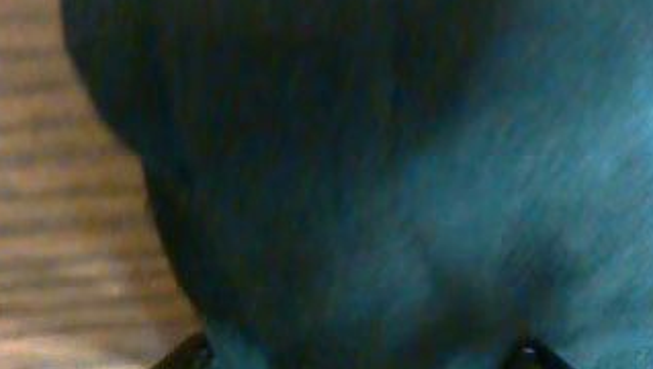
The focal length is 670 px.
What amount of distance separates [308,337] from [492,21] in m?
0.049

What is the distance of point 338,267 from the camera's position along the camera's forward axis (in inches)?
3.53

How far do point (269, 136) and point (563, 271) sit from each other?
4.4 centimetres

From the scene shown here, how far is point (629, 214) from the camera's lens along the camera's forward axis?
8.7cm

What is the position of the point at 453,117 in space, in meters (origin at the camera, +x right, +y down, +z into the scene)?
(0.016, -0.008, 0.081)

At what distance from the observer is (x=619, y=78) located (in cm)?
7.9

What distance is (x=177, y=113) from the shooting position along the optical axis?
82 mm

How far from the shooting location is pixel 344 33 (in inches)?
3.04

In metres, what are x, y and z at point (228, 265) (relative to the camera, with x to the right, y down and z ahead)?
(-0.013, 0.011, 0.091)

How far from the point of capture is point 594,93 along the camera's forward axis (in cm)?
8.0

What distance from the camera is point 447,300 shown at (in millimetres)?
92

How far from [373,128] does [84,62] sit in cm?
3.6

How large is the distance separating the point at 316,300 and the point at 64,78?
1.68 inches

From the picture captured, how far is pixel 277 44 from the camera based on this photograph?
0.078 meters

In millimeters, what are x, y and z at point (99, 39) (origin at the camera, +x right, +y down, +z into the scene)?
(-27, -17, 79)

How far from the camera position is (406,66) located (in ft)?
0.258

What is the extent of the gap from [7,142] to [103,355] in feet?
0.113

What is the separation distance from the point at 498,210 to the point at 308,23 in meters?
0.034
